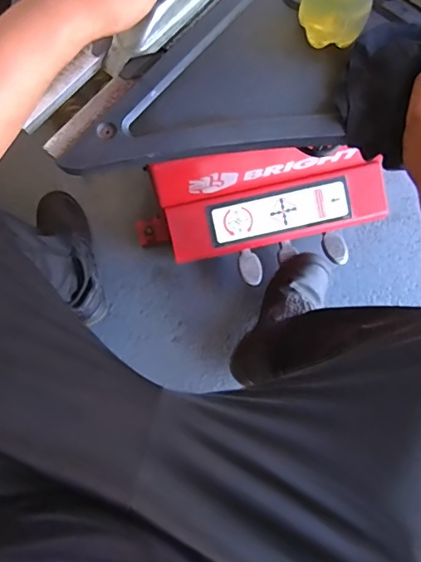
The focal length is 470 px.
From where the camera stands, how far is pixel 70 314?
0.49 metres

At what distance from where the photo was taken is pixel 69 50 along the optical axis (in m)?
0.31

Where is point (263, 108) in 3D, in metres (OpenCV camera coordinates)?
(0.047, -0.153, 0.403)

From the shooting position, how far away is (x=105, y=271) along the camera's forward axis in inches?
39.79

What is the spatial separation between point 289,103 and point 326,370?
0.26 meters

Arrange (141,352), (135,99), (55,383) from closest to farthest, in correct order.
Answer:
(135,99) < (55,383) < (141,352)

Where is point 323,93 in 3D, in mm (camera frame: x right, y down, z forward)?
(100, -166, 402)

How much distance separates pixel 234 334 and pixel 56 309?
0.57 meters

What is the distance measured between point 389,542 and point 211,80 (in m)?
0.41

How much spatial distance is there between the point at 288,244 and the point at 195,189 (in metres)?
0.33

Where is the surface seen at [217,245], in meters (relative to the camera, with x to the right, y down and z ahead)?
(0.011, -0.062, 0.802)

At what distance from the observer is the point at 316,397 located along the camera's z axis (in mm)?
472

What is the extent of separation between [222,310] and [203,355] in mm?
103

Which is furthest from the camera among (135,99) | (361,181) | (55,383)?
(361,181)

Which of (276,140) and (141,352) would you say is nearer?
(276,140)

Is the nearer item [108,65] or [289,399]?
[108,65]

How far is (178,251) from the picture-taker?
0.80 meters

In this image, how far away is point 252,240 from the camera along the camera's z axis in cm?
81.2

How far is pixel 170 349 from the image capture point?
100.5cm

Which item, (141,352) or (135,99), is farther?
(141,352)

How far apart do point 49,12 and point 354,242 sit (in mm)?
873

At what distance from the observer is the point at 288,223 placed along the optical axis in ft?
2.65

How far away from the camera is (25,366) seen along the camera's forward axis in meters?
0.46
